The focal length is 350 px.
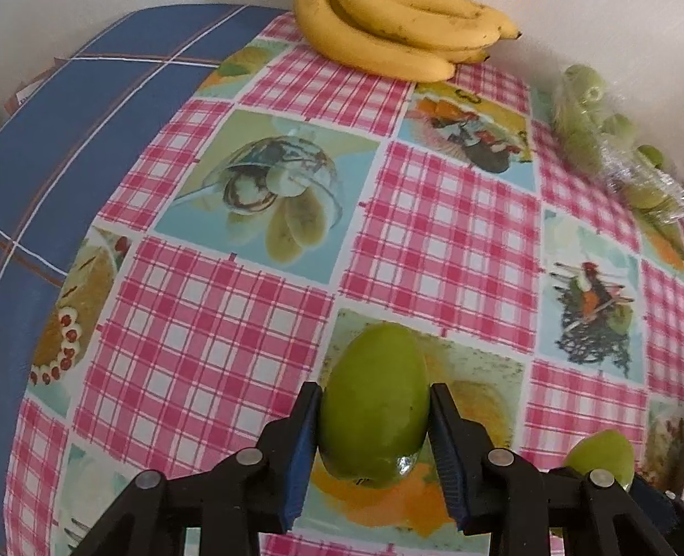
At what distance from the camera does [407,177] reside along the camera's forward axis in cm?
22.4

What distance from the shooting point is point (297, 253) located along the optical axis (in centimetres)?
19.4

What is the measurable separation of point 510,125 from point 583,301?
177 millimetres

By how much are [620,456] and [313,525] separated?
5.76 inches

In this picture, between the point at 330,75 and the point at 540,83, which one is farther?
the point at 540,83

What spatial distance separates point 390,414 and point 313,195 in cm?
15.1

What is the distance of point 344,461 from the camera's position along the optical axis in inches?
3.66

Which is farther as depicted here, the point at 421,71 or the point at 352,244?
the point at 421,71

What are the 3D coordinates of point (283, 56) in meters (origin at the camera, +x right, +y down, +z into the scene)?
(-0.060, -0.211, 0.279)

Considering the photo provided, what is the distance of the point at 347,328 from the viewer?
17.9 centimetres

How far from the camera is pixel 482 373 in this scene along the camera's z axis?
176 millimetres

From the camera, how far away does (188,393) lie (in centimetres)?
15.7

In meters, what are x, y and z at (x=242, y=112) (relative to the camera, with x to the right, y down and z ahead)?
(-0.078, -0.127, 0.236)

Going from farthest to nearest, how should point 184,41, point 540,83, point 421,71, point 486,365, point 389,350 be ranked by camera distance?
point 540,83 > point 184,41 > point 421,71 > point 486,365 > point 389,350

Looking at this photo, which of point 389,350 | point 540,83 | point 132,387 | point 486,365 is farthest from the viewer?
point 540,83

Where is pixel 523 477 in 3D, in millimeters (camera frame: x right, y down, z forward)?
(41, 46, 62)

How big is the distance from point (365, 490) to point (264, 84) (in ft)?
0.983

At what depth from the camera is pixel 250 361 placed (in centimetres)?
16.7

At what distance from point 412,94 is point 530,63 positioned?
0.177 meters

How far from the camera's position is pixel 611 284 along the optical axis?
0.213 meters

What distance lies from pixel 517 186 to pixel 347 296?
16.2 centimetres

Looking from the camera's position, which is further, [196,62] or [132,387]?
[196,62]

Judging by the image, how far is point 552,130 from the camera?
287 millimetres
